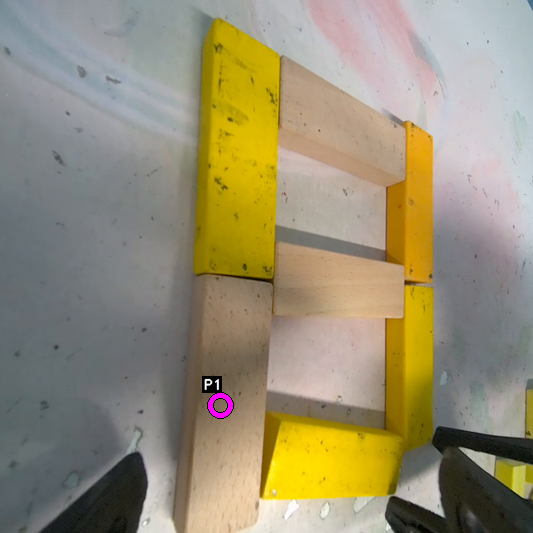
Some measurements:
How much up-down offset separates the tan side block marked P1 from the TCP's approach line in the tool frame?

Roughly 2 mm up.

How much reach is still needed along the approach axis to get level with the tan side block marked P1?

Around 17 mm to go.

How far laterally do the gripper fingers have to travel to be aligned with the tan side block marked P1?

Roughly 26 mm to the left for the tan side block marked P1.

